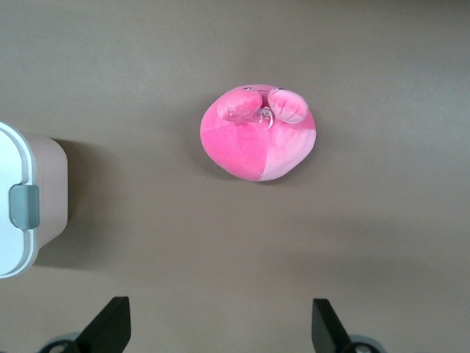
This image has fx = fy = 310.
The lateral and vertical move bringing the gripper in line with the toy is 31 mm to the right and 113 mm up.
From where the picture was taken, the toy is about 429 mm away.
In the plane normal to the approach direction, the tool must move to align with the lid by 319 mm to the left and 34 mm up.
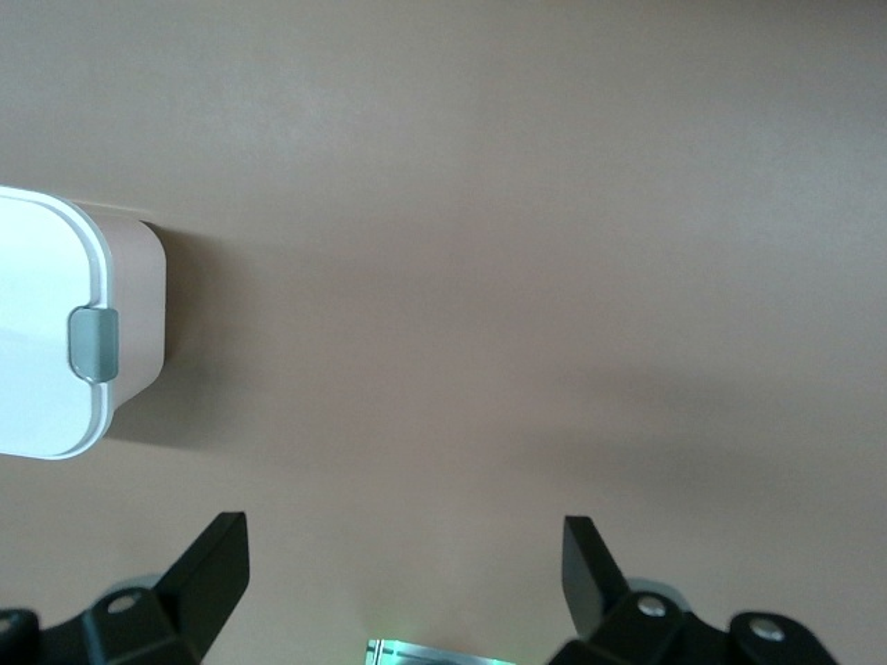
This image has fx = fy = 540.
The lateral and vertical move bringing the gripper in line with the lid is 315 mm to the left and 17 mm up.
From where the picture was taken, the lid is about 452 mm away.
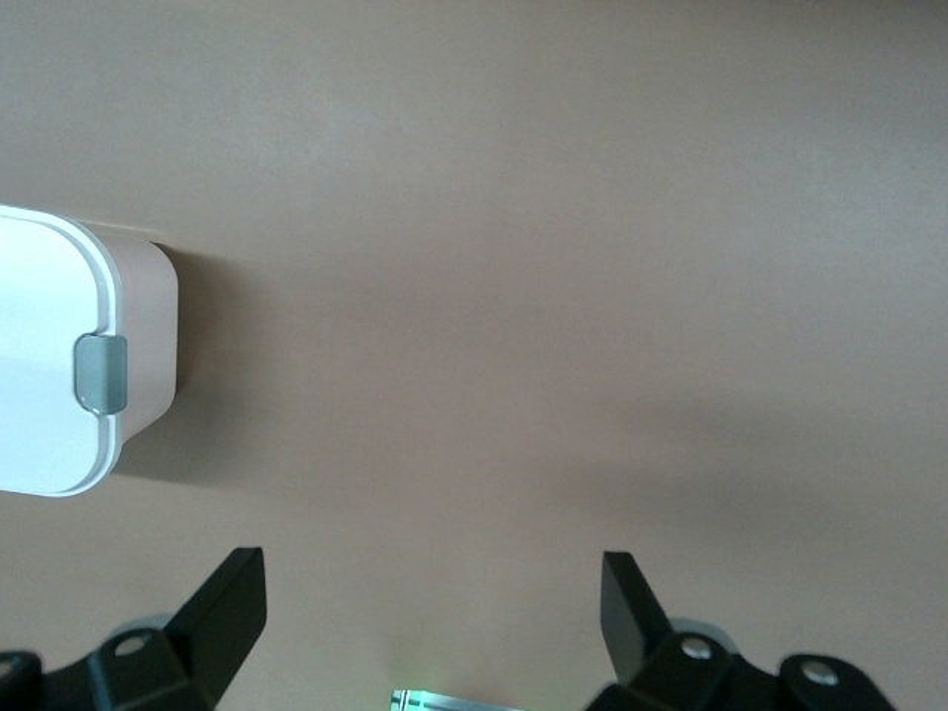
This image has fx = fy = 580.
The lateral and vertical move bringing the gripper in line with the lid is 314 mm to the left and 29 mm up.
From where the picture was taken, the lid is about 449 mm away.
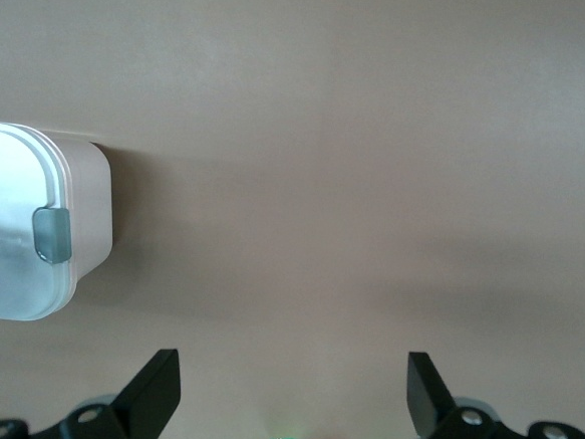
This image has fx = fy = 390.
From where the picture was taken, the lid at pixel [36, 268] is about 457 mm away.
